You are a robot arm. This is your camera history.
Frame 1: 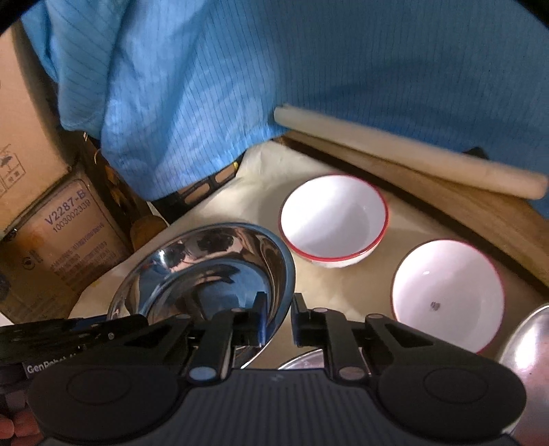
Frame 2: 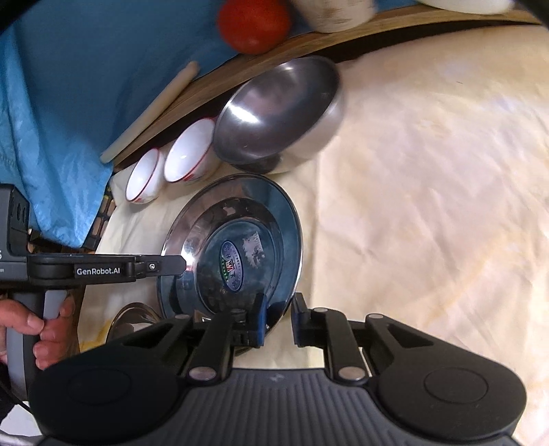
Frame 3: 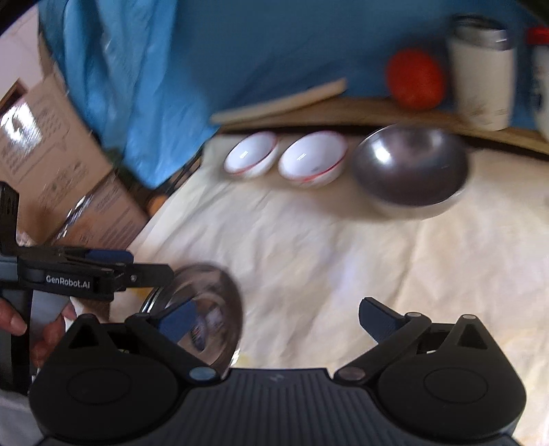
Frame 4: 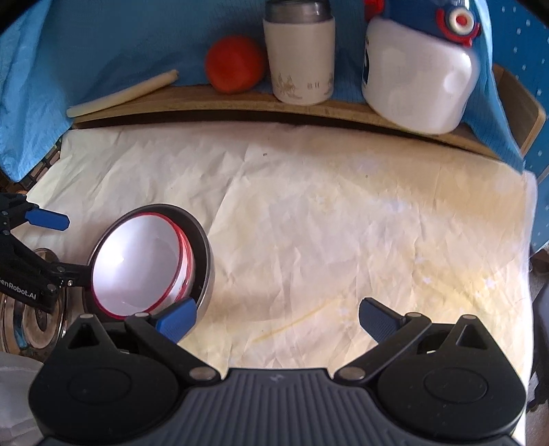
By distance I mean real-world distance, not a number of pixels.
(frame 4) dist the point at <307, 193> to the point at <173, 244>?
14.6 cm
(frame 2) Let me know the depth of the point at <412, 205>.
15.9 cm
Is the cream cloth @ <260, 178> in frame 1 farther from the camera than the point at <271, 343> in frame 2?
Yep
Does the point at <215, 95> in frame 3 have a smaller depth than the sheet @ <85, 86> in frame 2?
Nope
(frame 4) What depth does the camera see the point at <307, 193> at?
25.9 cm
